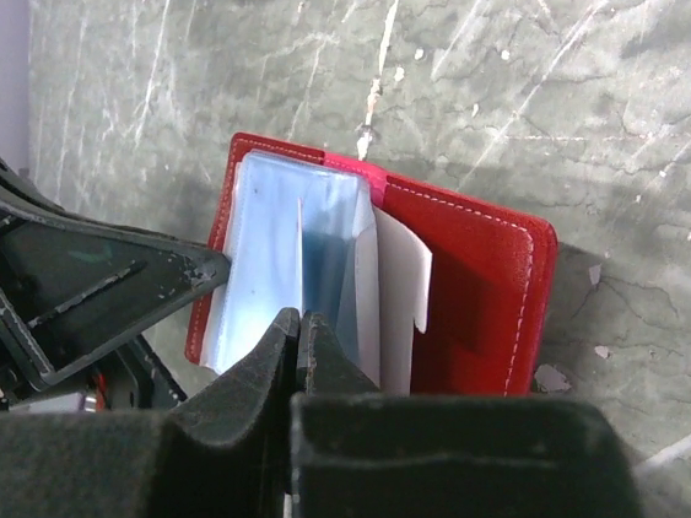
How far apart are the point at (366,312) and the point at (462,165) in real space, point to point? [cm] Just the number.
5.3
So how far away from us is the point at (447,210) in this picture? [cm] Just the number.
14.6
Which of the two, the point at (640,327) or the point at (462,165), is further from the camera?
point at (462,165)
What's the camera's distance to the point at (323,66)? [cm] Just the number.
18.8
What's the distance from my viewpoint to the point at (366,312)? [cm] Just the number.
16.8
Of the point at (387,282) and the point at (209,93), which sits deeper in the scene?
point at (209,93)
